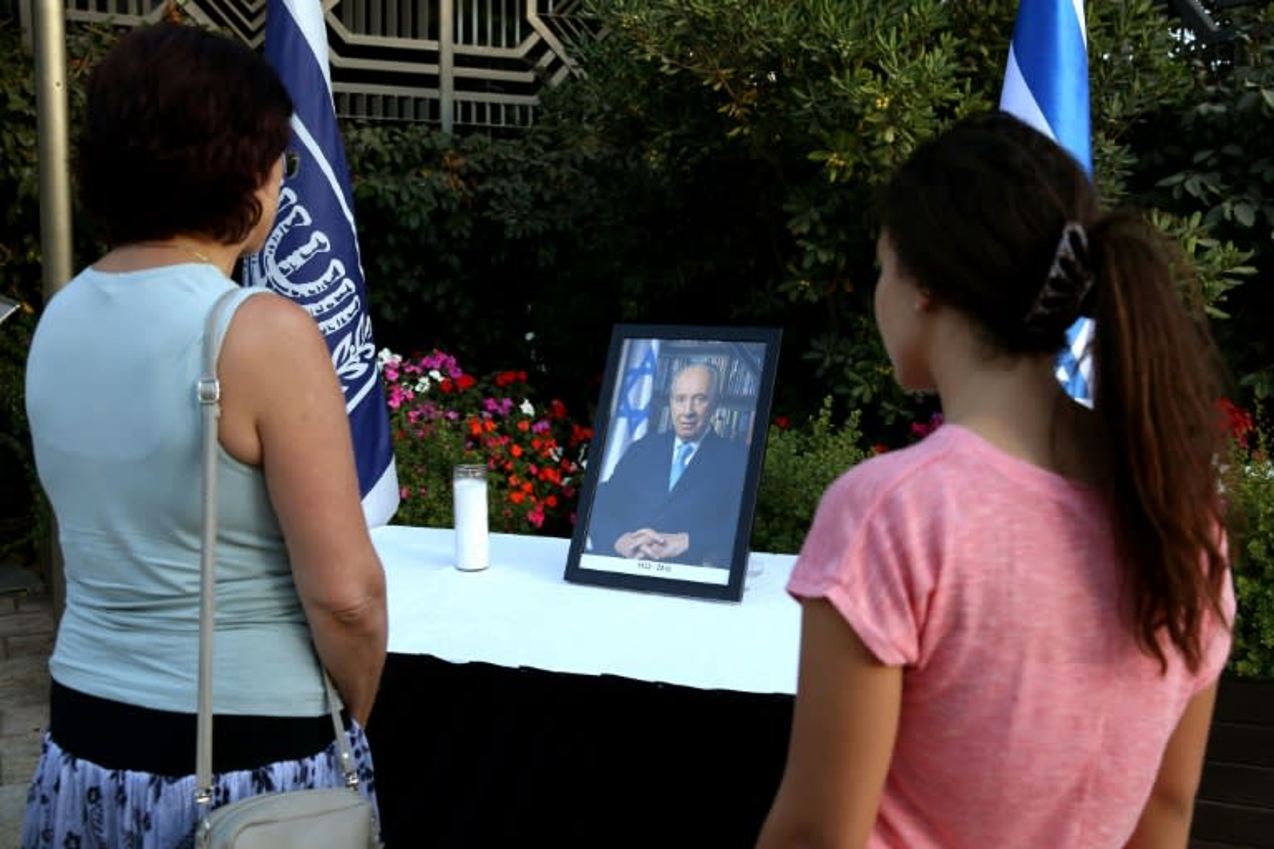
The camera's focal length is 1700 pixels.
width (the framed portrait near column 677, row 461): 0.29 meters
depth of the white candle glass: 3.04 meters
gripper opening for the white shoulder bag strap: 0.02 meters
width (the white candle glass): 0.05 meters
the framed portrait near column 677, row 461 estimated length: 0.47 meters
depth to the framed portrait near column 677, row 461: 2.94 meters
